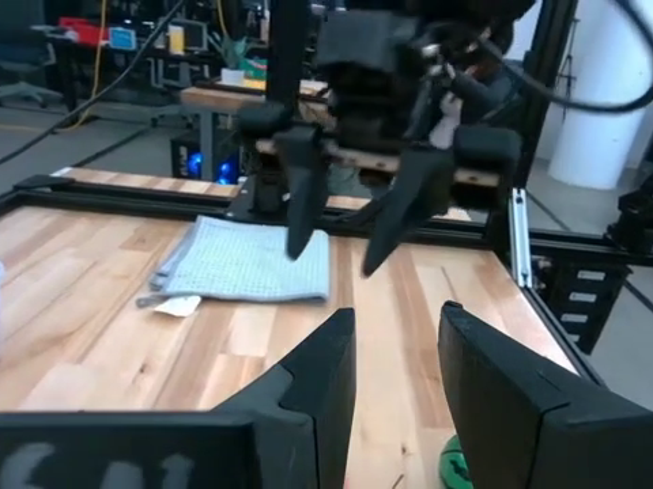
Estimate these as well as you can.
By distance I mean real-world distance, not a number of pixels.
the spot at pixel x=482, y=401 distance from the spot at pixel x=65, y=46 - 5.211 m
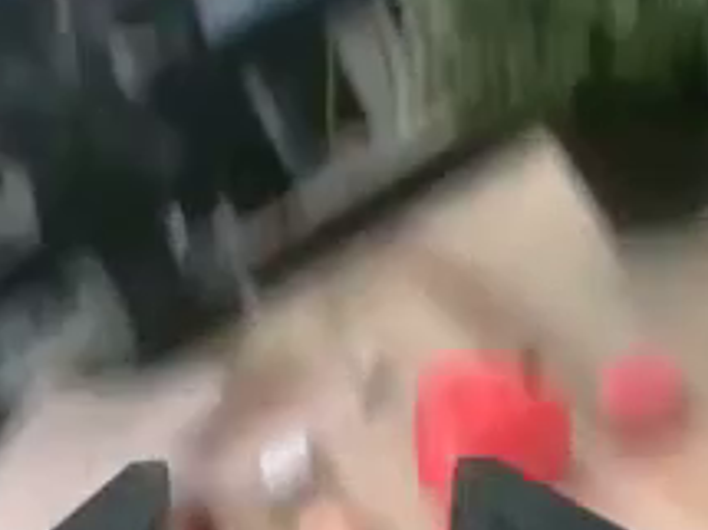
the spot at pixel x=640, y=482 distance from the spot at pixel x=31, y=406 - 0.459 m
